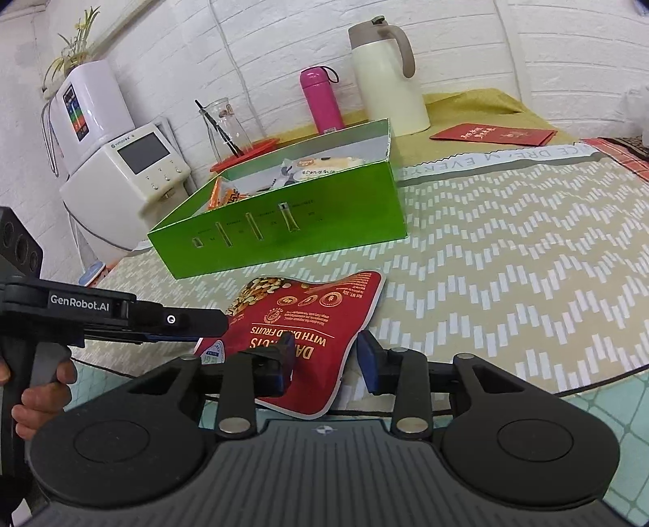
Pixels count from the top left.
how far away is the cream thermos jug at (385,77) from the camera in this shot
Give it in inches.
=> 19.7 inches
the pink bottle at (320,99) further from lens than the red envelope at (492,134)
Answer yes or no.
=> yes
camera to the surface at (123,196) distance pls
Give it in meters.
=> 0.677 meters
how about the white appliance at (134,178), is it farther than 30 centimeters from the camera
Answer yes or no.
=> yes
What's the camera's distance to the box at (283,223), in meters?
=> 0.260 meters
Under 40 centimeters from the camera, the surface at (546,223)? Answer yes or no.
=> yes
